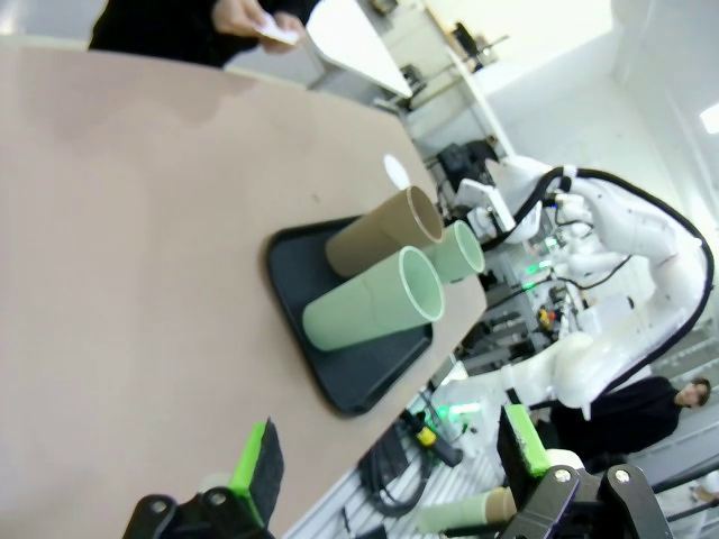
nearer the camera, the spot at (655, 184) or the spot at (564, 387) = spot at (564, 387)
the spot at (379, 152) camera distance (cm) = 90.6
the spot at (415, 100) depth estimate (cm) = 384.4
estimated depth of the spot at (274, 295) (cm) = 48.9
additional distance the spot at (504, 266) beyond the spot at (322, 349) (cm) = 182.0
the spot at (564, 387) to the spot at (322, 349) dist (cm) = 60.6
